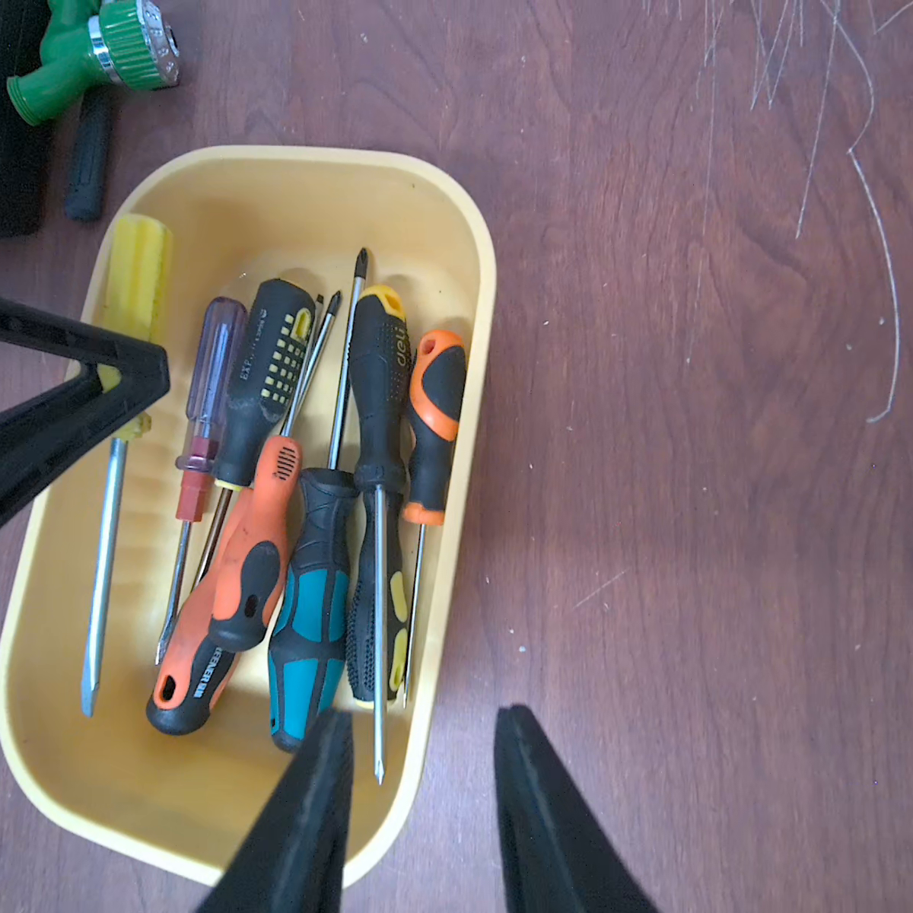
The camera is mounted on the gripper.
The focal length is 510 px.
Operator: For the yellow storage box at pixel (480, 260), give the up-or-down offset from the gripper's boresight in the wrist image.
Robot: In the end effector frame, the vertical misalignment between the approach axis and the yellow storage box at pixel (480, 260) is 0.063 m up.
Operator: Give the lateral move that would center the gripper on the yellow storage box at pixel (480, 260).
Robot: Measured sideways from the fingers, the position of the yellow storage box at pixel (480, 260) is 0.017 m right.
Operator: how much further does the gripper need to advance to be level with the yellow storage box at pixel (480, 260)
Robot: The approach-axis offset between the TCP and the yellow storage box at pixel (480, 260) is 0.126 m.
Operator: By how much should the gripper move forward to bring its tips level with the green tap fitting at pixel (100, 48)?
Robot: In the pointing direction, the distance still to close between the jaws and the green tap fitting at pixel (100, 48) is 0.266 m.
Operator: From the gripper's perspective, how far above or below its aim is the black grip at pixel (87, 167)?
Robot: In the gripper's frame, the black grip at pixel (87, 167) sits relative to its pointing line, up or down, at 0.092 m up.
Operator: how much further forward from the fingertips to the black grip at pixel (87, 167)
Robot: The remaining forward travel before the fingers are even with the black grip at pixel (87, 167) is 0.259 m.
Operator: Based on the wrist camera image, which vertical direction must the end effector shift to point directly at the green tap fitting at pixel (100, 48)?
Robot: In the wrist camera frame, the gripper points at the green tap fitting at pixel (100, 48) by going up.
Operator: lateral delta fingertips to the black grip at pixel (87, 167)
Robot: The horizontal offset in the image from the tool tip to the black grip at pixel (87, 167) is 0.194 m left.
